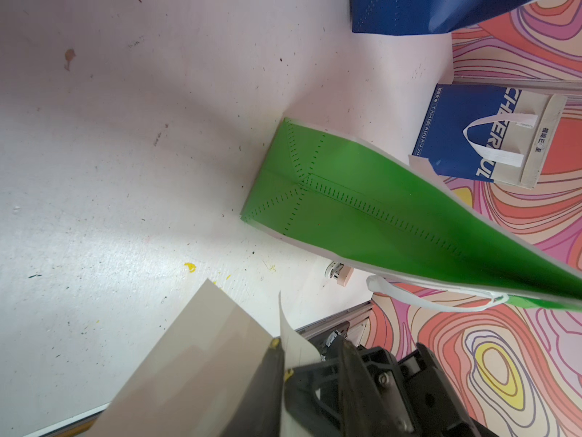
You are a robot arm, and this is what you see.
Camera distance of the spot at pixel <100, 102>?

15.5 cm

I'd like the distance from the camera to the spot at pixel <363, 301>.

71.3 cm

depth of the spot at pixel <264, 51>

22.1 cm

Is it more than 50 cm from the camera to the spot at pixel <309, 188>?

No

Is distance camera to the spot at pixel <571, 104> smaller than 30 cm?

No

